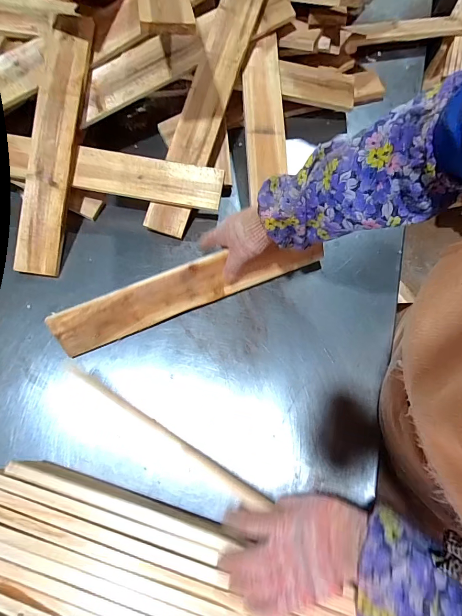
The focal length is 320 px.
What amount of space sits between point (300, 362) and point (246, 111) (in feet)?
1.647

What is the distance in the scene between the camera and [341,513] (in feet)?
1.185

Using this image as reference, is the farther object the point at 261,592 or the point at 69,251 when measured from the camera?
the point at 69,251

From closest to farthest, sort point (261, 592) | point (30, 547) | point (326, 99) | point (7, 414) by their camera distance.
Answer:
point (261, 592) → point (30, 547) → point (7, 414) → point (326, 99)

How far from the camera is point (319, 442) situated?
500 millimetres

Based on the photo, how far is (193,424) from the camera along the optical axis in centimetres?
51.7

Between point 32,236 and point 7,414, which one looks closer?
point 7,414

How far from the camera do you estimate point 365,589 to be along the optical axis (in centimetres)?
30.7

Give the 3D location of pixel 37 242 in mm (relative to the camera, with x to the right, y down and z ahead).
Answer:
(-353, -119, 586)

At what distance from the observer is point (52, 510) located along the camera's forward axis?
0.393 m

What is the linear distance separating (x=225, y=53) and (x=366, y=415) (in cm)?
71.9

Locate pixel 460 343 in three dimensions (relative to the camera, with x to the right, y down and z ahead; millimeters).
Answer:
(150, 23, 210)

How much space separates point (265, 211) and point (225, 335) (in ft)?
0.728

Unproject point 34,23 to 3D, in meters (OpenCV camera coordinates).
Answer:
(-0.377, -0.547, 0.616)

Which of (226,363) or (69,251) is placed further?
(69,251)

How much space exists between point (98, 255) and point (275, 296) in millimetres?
352

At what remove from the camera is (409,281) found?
1.372 meters

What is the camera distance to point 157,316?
0.552 m

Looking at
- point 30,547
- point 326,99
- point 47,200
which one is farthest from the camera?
point 326,99

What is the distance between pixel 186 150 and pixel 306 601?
69.3 cm

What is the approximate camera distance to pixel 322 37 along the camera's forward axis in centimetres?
68.1

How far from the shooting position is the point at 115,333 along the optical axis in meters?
0.544

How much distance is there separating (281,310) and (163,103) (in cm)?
58.9
